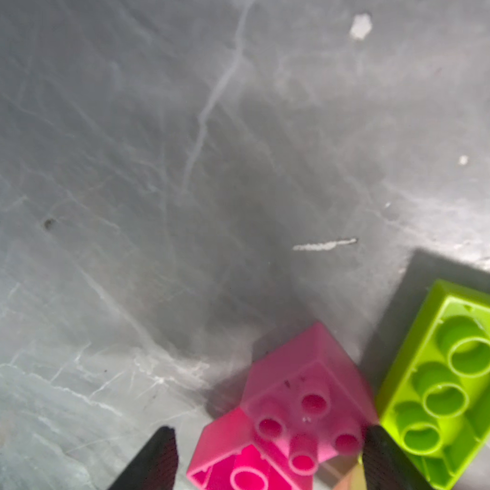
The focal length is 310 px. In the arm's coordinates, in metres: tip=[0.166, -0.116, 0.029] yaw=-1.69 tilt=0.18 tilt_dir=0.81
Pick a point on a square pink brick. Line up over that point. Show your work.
Square pink brick: at (308, 371)
Going straight down, the gripper lands at: (273, 439)
Offset right in the image ≈ 0.009 m
Offset up in the image ≈ 0.022 m
Image right, in the arm's axes = (cos(yaw), sin(yaw)) = (cos(-1.69), sin(-1.69)) = (-0.119, -0.993)
Image up, in the arm's axes = (-sin(yaw), cos(yaw)) = (0.993, -0.119)
Move = offset right × image right + offset up × image up = 0.009 × (-0.119, -0.993) + 0.022 × (0.993, -0.119) = (0.021, -0.012) m
New position = tip + move = (0.166, -0.116) + (0.021, -0.012) = (0.187, -0.128) m
Distance to move = √(0.021² + (-0.012)²) = 0.024 m
Lined up to begin with (within 0.02 m)? 0.024 ≥ 0.02, so no
